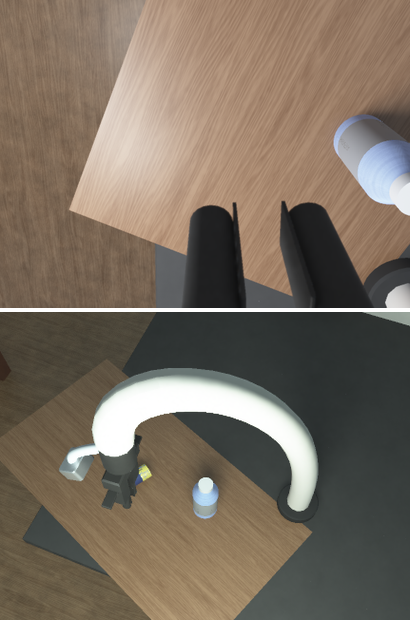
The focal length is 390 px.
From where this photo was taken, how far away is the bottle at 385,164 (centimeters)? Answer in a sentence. The bottle at 385,164 appears at a camera distance of 30.4 cm.
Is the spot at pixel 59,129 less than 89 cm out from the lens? no
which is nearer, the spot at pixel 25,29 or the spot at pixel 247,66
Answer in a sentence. Comparing how far the spot at pixel 25,29 and the spot at pixel 247,66 are from the camera, the nearer is the spot at pixel 247,66.
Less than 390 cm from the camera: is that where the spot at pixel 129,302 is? yes
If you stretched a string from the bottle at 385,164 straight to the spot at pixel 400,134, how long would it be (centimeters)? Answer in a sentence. The distance separating the bottle at 385,164 and the spot at pixel 400,134 is roughly 11.2 cm.
